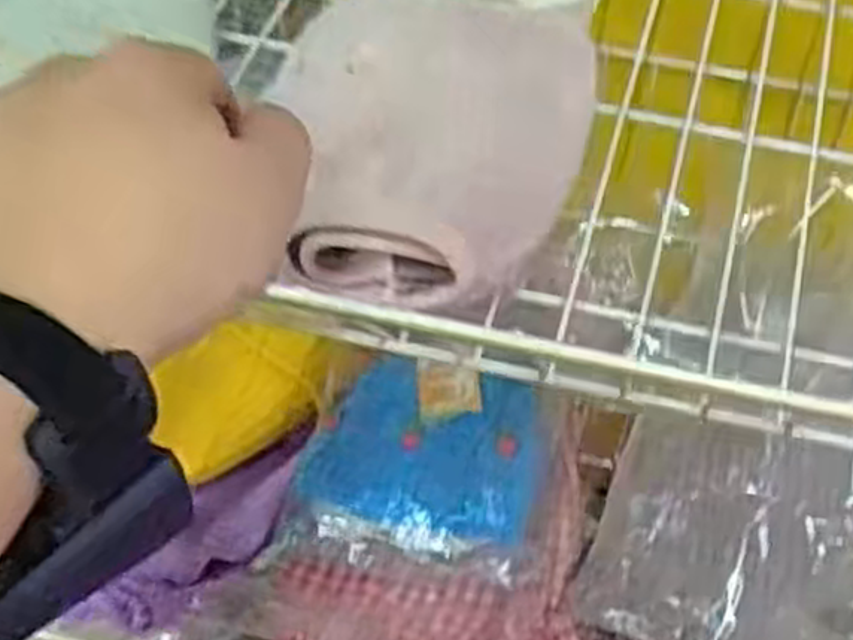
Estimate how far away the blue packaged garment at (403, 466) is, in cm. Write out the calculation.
Endpoints: (298, 461), (540, 508)
True size: about 15.6 cm
Apparent size = sqrt((540 - 298)^2 + (508 - 461)^2) = 247 px
Focal length: about 1140 px
Depth = focal length * true size / apparent size = 1140 * 15.6 / 247 = 72.0 cm
